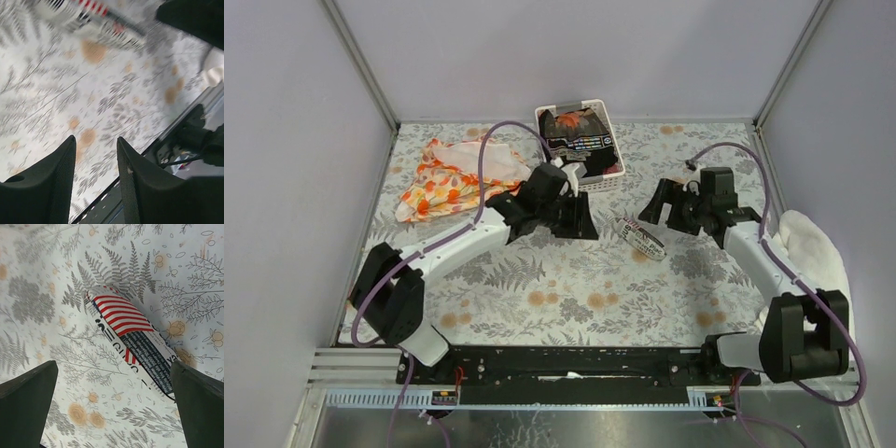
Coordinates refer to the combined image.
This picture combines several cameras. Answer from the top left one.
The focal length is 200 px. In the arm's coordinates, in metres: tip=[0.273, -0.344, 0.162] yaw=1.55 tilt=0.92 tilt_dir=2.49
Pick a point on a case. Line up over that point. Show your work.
Case: at (88, 13)
Going straight down, the gripper lands at: (29, 112)
Error right in the picture ≈ 0.052 m
Error up in the picture ≈ 0.117 m
Picture right, in the arm's axes = (cos(yaw), sin(yaw)) = (cos(1.55), sin(1.55)) = (0.021, 1.000)
Picture up, in the arm's axes = (-sin(yaw), cos(yaw)) = (-1.000, 0.021)
Move = error right × picture right + error up × picture up = 0.052 × (0.021, 1.000) + 0.117 × (-1.000, 0.021) = (-0.116, 0.054) m
Goal = tip + move = (0.273, -0.344) + (-0.116, 0.054) = (0.157, -0.290) m
Distance to move = √((-0.116)² + 0.054²) = 0.128 m
Lined up already (within 0.02 m)? 0.128 ≥ 0.02, so no
